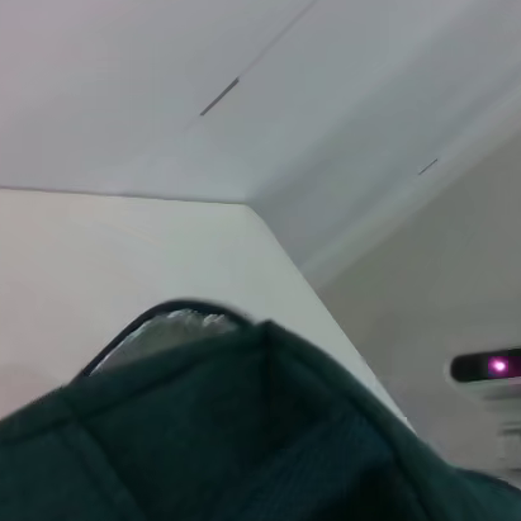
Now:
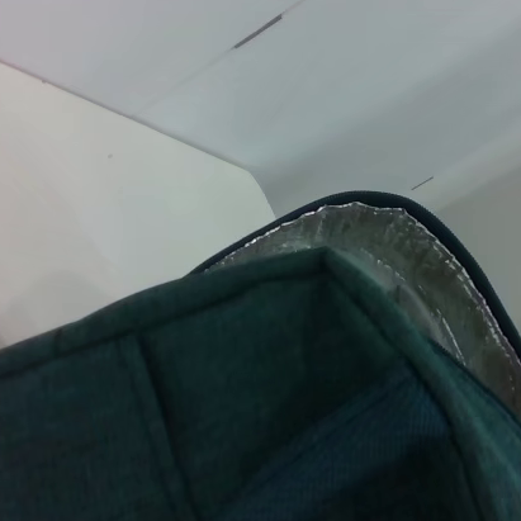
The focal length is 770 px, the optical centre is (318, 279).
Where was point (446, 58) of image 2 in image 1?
[416, 64]
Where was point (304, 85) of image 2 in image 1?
[280, 123]
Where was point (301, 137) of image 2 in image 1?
[291, 163]
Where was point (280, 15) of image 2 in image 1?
[237, 79]
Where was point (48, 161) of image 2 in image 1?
[46, 266]
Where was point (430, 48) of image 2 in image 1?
[396, 61]
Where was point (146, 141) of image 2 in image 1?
[140, 209]
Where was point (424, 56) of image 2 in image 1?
[391, 68]
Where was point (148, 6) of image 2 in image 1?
[110, 107]
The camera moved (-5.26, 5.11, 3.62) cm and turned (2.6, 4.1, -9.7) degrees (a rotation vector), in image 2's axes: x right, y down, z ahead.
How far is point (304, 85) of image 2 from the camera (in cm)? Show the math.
Same point in image 1: (280, 123)
Lens distortion: small
With the camera's turn undone = (280, 123) rotated by (-2.6, -4.1, 9.7) degrees = (249, 149)
Parallax in y = 149 − 85 = 64 px
Pixels from centre = 149 − 279 = -130 px
Depth = (focal length × move down − pixels from centre × move ahead) ÷ parallax = (770 × 5.11 − (-130) × 3.62) ÷ 64 = (3934.7 − (-470.6)) ÷ 64 = 4405.3 ÷ 64 = 68.8 cm
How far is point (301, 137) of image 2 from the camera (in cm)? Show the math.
Same point in image 1: (291, 163)
Lens distortion: small
With the camera's turn undone = (291, 163) rotated by (-2.6, -4.1, 9.7) degrees = (253, 190)
Parallax in y = 190 − 137 = 53 px
Pixels from centre = 190 − 279 = -89 px
Depth = (focal length × move down − pixels from centre × move ahead) ÷ parallax = (770 × 5.11 − (-89) × 3.62) ÷ 53 = (3934.7 − (-322.18)) ÷ 53 = 4256.88 ÷ 53 = 80.3 cm
